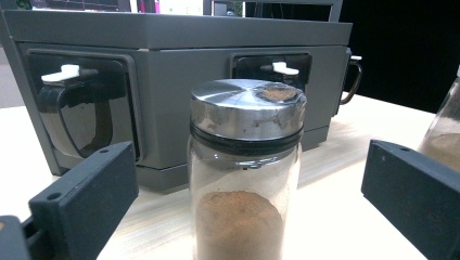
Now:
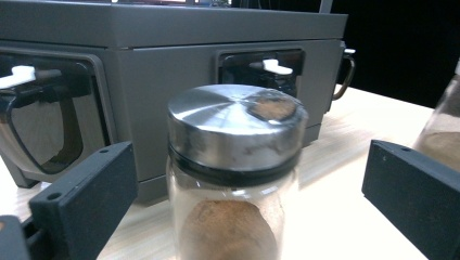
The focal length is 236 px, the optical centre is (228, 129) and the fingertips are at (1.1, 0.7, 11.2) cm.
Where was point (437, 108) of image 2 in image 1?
[440, 110]
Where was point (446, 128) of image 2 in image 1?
[450, 129]
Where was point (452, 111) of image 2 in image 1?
[455, 111]
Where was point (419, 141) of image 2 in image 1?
[424, 142]
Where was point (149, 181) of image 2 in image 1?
[168, 169]
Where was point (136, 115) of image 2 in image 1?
[160, 108]
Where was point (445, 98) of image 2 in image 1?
[447, 99]
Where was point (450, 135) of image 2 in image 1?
[454, 136]
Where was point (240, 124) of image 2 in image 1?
[250, 103]
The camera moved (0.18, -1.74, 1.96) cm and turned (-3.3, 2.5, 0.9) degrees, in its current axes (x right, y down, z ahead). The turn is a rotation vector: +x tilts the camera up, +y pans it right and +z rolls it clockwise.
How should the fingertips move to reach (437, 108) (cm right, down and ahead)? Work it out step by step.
Same point in image 1: (440, 110)
Lens distortion: small
With the camera's turn undone = (440, 110) rotated by (3.3, -2.5, -0.9) degrees = (423, 94)
Parallax in x = 423 - 437 = -14 px
Pixels from centre = 423 - 228 = 195 px
Depth = (focal length × move right - pixels from centre × move ahead) / parallax = (236 × 0.18 - 195 × 1.96) / (-14) = (42.48 - 382.2) / (-14) = -339.72 / (-14) = 24.3 cm
Right of the camera ≈ 21.8 cm
Down from the camera ≈ -2.2 cm
Offset = (right, down, depth) - fingertips = (21.8, -2.2, 24.3) - (1.1, 0.7, 11.2) = (20.7, -2.9, 13.1) cm
Between the fingers? no
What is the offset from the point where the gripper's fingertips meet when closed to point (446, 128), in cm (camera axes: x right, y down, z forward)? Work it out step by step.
Same point in image 1: (450, 129)
Lens distortion: small
With the camera's turn undone = (450, 129) rotated by (3.3, -2.5, -0.9) degrees = (432, 112)
Parallax in y = 112 - 128 = -16 px
Pixels from centre = 112 - 129 = -17 px
Depth = (focal length × move down - pixels from centre × move ahead) / parallax = (236 × (-1.74) - (-17) × 1.96) / (-16) = (-410.64 - (-33.32)) / (-16) = -377.32 / (-16) = 23.6 cm
Right of the camera ≈ 22.1 cm
Down from the camera ≈ -0.1 cm
Offset = (right, down, depth) - fingertips = (22.1, -0.1, 23.6) - (1.1, 0.7, 11.2) = (21.0, -0.8, 12.4) cm
Between the fingers? no
